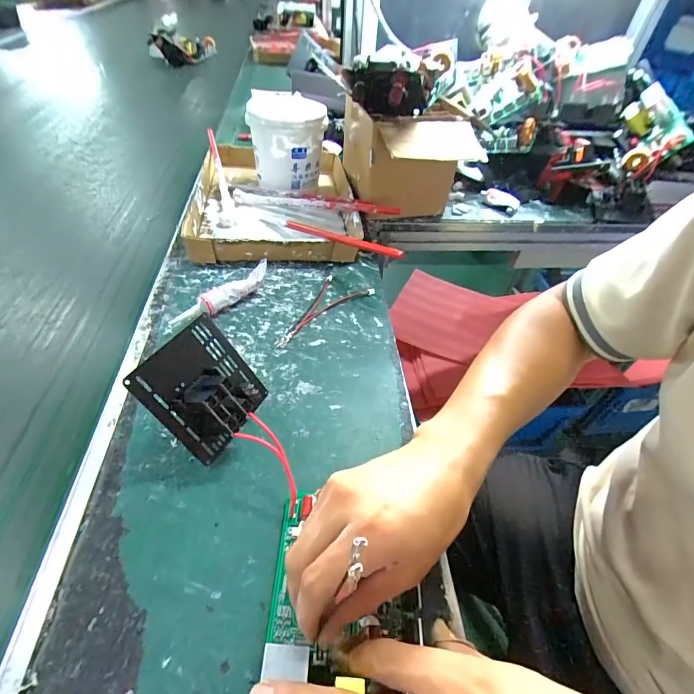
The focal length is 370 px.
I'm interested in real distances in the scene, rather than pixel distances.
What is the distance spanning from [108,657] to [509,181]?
782 mm

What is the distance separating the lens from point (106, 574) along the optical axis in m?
0.259

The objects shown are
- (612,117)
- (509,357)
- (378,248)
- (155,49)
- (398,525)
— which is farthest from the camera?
(155,49)

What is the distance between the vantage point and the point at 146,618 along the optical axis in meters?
0.245

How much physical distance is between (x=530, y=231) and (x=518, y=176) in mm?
113

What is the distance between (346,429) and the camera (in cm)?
34.9

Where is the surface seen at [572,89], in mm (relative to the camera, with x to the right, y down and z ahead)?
(398, -455, 662)

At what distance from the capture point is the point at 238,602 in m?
0.254

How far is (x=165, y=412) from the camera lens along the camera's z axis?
11.50 inches

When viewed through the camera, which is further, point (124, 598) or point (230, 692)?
point (124, 598)

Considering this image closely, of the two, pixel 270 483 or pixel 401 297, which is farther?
pixel 401 297

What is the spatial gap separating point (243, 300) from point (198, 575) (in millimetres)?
292

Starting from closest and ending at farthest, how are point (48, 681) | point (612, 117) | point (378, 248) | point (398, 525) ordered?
1. point (398, 525)
2. point (48, 681)
3. point (378, 248)
4. point (612, 117)

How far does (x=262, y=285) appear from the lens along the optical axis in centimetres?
48.1

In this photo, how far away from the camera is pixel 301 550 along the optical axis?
0.677 ft

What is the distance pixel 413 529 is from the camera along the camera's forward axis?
0.197m

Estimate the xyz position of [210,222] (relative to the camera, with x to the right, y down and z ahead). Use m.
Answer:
(-0.207, -0.189, 0.568)

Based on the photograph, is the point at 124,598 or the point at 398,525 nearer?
the point at 398,525

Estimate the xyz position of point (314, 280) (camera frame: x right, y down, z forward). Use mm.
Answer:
(-43, -88, 495)

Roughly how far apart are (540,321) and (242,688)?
0.348 m

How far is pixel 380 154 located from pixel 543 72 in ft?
1.290

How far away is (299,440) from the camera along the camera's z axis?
337 mm

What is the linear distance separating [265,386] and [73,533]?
183mm
